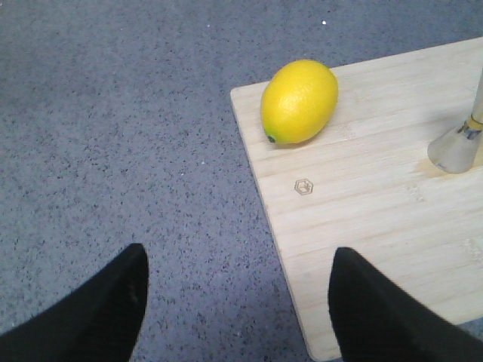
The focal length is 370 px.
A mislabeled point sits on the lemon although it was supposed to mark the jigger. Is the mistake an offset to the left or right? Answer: left
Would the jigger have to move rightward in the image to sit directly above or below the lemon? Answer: no
